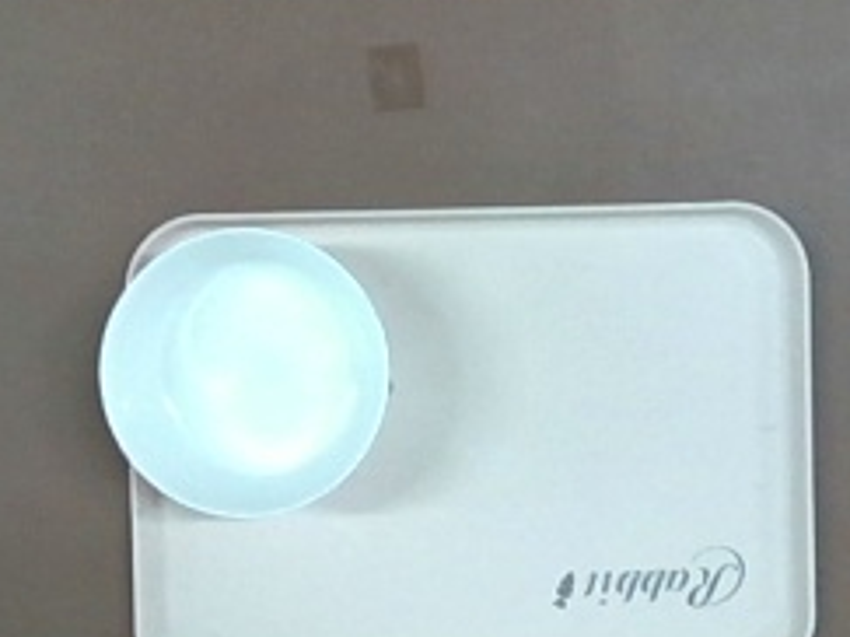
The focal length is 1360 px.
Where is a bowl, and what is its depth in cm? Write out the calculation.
Pixel: (246, 351)
Edge pixels: (99, 372), (386, 372)
Size in pixels = 386 - 99 = 287 px
True size ≈ 12.1 cm
Distance from the camera = focal length × true size / size in pixels = 1360 × 12.1 / 287 = 57.3 cm
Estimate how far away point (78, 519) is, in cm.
61.2
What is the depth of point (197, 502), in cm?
57.6
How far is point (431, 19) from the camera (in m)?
0.613
